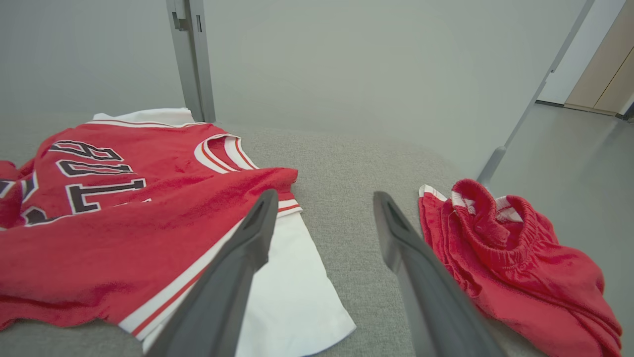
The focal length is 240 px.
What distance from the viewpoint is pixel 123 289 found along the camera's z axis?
15.7 centimetres

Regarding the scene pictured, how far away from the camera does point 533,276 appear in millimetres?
190

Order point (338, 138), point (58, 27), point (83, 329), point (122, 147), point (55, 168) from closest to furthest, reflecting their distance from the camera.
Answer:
point (83, 329) → point (55, 168) → point (122, 147) → point (338, 138) → point (58, 27)

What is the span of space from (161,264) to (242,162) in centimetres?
15.8

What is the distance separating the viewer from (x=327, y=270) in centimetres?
20.3

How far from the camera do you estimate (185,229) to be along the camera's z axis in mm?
198

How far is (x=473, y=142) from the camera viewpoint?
0.821 metres

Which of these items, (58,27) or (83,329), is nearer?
(83,329)

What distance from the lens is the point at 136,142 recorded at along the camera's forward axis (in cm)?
29.6

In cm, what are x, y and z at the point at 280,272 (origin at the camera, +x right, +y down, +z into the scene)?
(-2.8, 7.7, 19.3)

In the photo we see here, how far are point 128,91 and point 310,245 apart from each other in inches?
27.71

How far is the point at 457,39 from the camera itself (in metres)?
0.631

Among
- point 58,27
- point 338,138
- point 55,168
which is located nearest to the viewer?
point 55,168

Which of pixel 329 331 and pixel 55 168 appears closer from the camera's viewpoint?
pixel 329 331

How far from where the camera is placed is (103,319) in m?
0.146

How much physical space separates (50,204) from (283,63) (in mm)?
555

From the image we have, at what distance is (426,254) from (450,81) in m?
0.772

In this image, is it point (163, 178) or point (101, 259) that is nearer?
point (101, 259)

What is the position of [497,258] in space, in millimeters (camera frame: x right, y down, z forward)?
(151, 68, 200)

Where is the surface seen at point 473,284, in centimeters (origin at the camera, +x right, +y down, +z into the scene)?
(11.8, 8.1, 18.0)

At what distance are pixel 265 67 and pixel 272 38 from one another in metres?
0.070

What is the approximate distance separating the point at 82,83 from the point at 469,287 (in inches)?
35.40

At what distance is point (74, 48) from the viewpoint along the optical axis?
56.2 cm
